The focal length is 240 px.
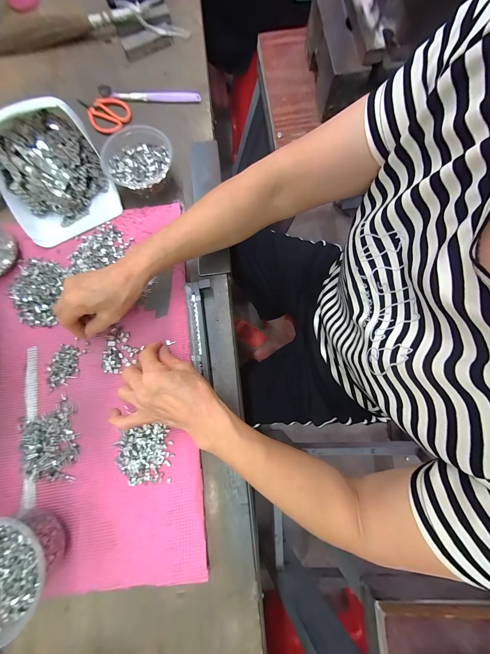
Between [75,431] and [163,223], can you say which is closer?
[75,431]

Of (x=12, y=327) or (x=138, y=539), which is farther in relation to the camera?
(x=12, y=327)

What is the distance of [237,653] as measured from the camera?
11.15 inches

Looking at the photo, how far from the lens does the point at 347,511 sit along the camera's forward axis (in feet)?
0.780

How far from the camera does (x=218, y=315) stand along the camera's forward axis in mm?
367

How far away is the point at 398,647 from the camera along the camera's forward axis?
31.1 centimetres

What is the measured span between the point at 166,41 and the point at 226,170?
2.753 ft

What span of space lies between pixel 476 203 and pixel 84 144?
506 mm

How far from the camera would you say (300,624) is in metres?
0.600

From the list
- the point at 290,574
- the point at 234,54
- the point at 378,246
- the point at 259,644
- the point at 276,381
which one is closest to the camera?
the point at 378,246

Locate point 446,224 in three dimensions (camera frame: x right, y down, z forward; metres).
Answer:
(0.159, -0.081, 0.186)

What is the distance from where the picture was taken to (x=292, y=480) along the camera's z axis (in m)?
0.247

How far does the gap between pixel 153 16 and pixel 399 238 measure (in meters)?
0.655

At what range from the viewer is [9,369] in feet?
1.128

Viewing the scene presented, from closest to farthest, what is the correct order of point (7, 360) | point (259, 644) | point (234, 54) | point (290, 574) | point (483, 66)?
point (483, 66) → point (259, 644) → point (7, 360) → point (290, 574) → point (234, 54)

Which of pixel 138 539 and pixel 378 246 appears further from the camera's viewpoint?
pixel 138 539

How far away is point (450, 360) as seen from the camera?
0.175 meters

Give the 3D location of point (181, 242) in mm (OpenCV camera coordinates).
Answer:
(-79, -105, 294)

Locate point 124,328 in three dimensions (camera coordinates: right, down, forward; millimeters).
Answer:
(-179, 2, 350)

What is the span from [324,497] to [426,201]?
0.962 feet

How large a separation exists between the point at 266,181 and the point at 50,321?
0.364m

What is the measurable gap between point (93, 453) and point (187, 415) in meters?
0.171

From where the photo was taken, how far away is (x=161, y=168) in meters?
0.369
